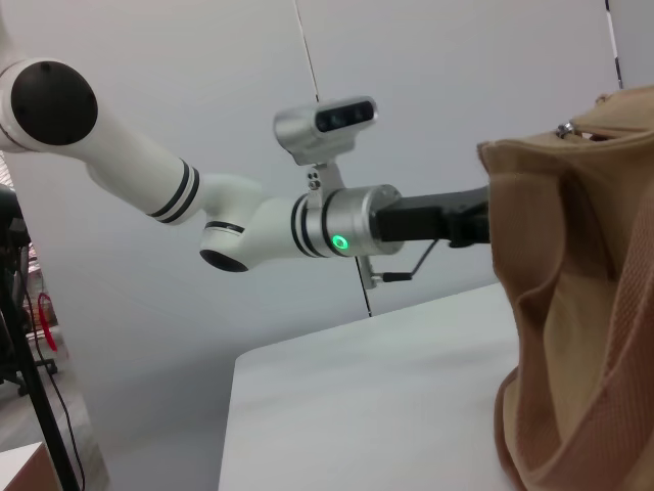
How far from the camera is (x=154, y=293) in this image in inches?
31.93

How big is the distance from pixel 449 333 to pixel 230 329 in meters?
0.299

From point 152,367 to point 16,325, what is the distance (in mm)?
994

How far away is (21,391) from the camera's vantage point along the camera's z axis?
10.551 ft

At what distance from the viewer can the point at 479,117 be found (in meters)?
0.818

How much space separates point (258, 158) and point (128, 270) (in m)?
0.222

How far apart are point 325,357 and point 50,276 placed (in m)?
0.373

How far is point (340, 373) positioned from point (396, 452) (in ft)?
0.642

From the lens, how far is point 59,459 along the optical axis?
1572mm

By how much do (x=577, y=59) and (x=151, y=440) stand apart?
0.755m

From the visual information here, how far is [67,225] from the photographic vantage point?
0.792 m

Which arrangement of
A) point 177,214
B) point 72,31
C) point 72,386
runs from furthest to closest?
point 72,386, point 72,31, point 177,214

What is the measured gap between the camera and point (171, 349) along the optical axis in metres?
0.821

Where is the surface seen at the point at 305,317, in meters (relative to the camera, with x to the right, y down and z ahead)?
(-0.039, 0.095, 0.834)

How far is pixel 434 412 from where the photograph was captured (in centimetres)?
50.6

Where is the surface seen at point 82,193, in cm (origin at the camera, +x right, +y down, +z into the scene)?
(-31.8, -6.8, 78.9)

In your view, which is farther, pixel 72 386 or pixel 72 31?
pixel 72 386

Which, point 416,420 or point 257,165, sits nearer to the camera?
point 416,420

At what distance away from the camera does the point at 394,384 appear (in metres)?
0.586

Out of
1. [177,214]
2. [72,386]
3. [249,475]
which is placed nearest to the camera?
[249,475]

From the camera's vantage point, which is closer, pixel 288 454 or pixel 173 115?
pixel 288 454

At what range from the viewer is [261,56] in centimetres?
78.6

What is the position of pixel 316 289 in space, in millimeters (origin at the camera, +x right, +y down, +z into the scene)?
(-24, 58, 832)
